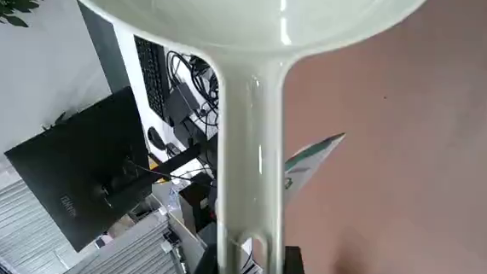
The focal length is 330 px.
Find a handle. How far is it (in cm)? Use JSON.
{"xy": [251, 165], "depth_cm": 14.9}
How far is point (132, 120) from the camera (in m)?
0.941
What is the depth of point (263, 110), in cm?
15.1
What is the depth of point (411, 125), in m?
0.492
